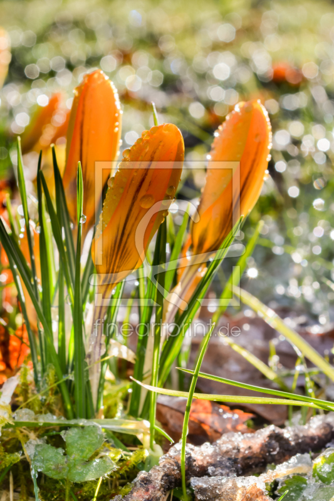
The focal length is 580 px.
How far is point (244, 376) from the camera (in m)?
0.265
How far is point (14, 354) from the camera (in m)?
0.225
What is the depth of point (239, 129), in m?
0.179
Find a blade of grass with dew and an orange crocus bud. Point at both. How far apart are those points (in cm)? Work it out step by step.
Blade of grass with dew: pixel (79, 308), depth: about 18.0 cm
Orange crocus bud: pixel (133, 215), depth: about 16.5 cm
Difference in the image plane: about 3.3 cm
Depth difference = 18.0 - 16.5 = 1.5 cm
Distance = sqrt(difference in the image plane^2 + depth difference^2) = sqrt(3.3^2 + 1.5^2) = 3.6 cm
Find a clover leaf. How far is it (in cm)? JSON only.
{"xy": [74, 456], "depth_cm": 17.9}
